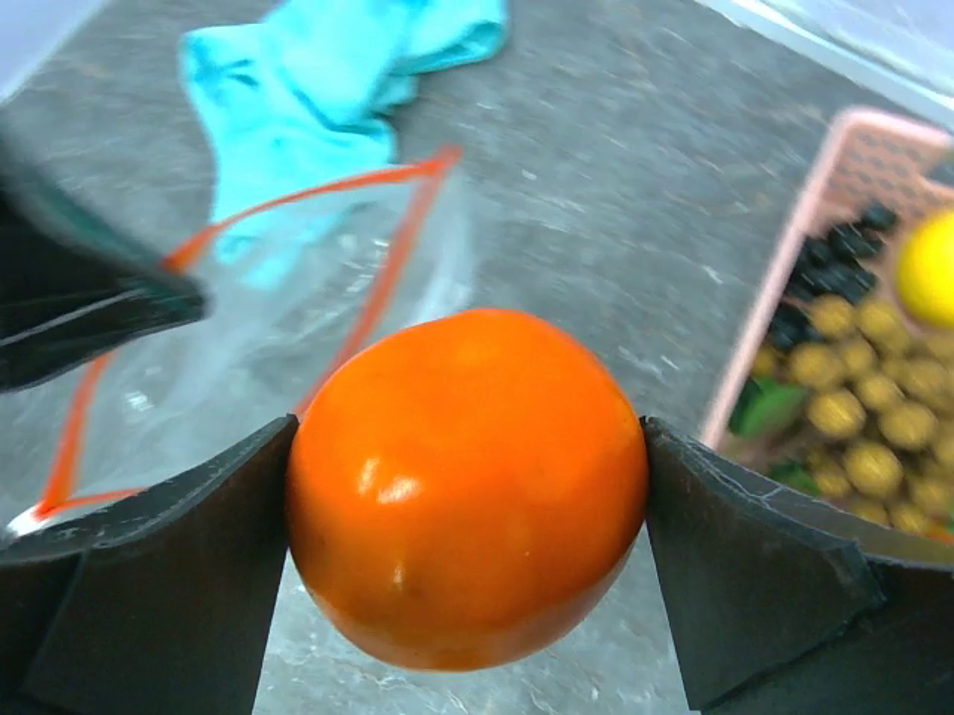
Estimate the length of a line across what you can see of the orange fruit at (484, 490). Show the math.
Actual span ≈ 7.6 cm
Opposite edges: (288, 490), (647, 490)
Apparent span = 647 - 288 = 359 px
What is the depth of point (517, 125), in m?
0.49
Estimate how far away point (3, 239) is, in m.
0.16
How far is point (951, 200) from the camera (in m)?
0.38
